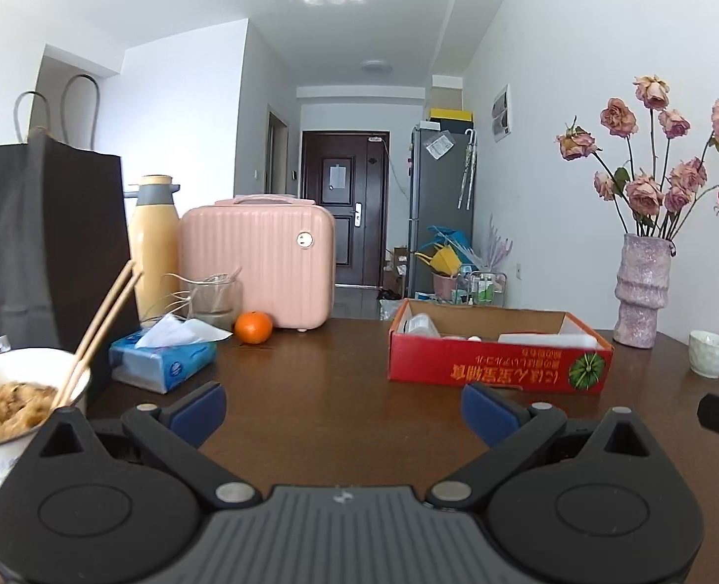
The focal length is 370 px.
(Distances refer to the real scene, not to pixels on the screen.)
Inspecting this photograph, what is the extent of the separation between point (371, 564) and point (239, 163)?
3.11m

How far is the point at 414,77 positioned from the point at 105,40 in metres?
3.41

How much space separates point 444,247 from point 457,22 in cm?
186.2

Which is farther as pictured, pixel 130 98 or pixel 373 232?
pixel 373 232

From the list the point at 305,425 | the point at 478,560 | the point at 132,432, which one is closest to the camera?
the point at 478,560

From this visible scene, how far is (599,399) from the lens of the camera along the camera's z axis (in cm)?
42.9

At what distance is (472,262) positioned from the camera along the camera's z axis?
8.160 feet

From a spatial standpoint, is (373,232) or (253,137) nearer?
(253,137)

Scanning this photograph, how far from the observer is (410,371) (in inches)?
19.36

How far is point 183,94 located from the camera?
2.57 m

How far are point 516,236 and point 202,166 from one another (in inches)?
94.18

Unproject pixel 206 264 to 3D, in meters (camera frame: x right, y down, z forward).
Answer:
(-0.288, -0.052, 0.654)

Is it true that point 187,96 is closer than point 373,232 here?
Yes

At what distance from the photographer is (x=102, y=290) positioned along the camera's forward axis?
409mm

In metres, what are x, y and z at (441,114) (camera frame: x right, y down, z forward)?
(0.774, -1.642, 3.108)

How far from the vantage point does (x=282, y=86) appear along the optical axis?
3.68 m

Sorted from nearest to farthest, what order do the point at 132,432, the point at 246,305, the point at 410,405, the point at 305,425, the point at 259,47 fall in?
the point at 132,432, the point at 305,425, the point at 410,405, the point at 246,305, the point at 259,47

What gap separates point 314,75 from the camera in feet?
12.89

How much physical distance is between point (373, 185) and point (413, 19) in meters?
2.51

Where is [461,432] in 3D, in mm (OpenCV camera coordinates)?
(113, 153, 373)

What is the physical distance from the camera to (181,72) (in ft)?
8.30

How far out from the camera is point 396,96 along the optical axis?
4263 mm

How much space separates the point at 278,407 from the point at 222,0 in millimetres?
3063
